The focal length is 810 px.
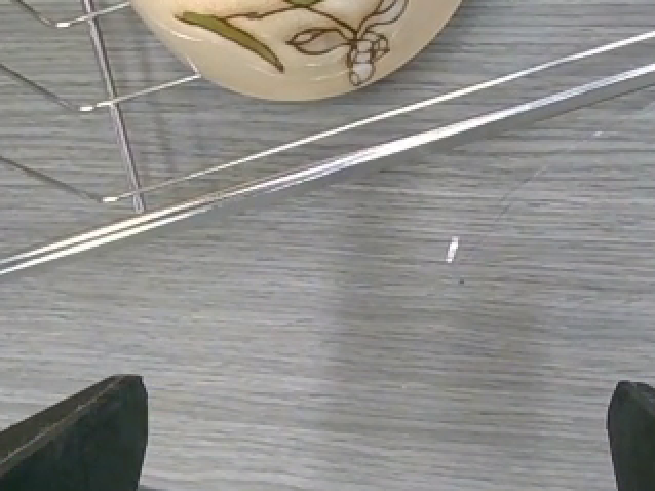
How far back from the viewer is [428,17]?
0.227 metres

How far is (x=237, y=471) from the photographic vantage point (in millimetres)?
289

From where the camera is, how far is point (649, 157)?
25.2cm

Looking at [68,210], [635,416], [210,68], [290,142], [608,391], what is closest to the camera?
[635,416]

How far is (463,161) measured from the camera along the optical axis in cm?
26.8

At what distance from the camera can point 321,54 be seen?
22.0cm

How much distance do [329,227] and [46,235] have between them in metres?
0.110

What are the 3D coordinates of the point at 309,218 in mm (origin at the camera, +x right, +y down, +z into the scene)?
(-6, -9, 282)

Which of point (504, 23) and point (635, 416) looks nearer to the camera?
point (635, 416)

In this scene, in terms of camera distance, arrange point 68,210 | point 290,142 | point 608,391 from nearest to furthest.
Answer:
point 608,391, point 290,142, point 68,210

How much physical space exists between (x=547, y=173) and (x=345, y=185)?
68 mm

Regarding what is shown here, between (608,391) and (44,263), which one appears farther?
(44,263)

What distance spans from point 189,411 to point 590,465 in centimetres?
14.3

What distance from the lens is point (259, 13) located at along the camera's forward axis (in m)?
0.205

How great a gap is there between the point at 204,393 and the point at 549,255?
13.2 centimetres

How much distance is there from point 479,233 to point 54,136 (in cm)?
16.1

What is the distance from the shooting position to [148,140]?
0.298 metres

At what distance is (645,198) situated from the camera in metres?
0.252

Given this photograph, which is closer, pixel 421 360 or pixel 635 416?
pixel 635 416

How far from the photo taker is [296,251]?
0.283 m

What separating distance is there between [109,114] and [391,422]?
0.493 feet

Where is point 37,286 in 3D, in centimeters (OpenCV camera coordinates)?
(-10.9, 1.6, 31.1)

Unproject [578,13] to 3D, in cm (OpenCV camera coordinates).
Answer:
(8.1, -7.5, 25.9)
